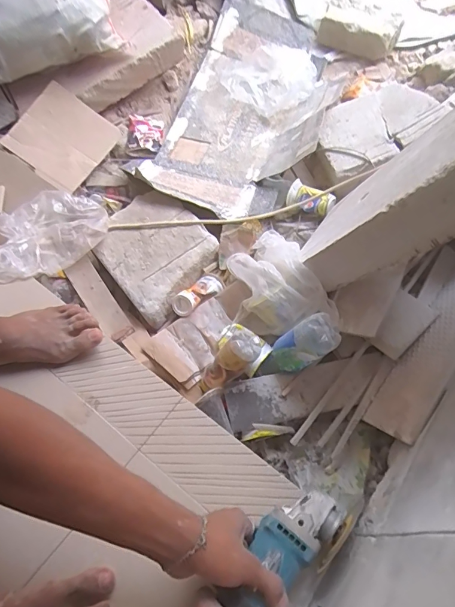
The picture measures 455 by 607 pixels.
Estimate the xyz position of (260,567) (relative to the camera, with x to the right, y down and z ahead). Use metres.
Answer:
(0.035, 0.278, 0.417)

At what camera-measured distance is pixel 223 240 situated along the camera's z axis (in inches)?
30.10

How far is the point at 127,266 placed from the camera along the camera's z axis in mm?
743

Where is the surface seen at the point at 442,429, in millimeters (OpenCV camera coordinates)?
(243, 143, 452)

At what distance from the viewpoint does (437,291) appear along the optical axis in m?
0.65

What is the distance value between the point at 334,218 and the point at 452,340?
10.73 inches

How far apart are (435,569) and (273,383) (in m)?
0.38

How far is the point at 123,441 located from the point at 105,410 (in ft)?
0.19

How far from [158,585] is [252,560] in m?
0.16

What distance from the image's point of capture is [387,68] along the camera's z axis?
1005 mm

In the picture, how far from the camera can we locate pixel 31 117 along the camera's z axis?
841 mm

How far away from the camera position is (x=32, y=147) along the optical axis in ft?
2.80

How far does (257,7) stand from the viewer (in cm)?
96.2

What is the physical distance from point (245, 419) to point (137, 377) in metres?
0.19

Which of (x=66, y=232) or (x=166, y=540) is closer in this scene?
(x=166, y=540)

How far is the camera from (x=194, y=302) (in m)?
0.71

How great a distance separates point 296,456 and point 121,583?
11.96 inches

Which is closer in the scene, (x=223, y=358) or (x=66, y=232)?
(x=223, y=358)

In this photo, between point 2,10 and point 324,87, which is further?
point 324,87

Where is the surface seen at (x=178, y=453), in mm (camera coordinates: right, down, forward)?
(-72, 219, 575)

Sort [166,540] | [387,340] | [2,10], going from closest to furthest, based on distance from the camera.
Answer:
1. [166,540]
2. [387,340]
3. [2,10]

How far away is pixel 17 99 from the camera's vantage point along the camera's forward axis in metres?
0.88

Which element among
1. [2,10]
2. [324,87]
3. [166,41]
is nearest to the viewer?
[2,10]
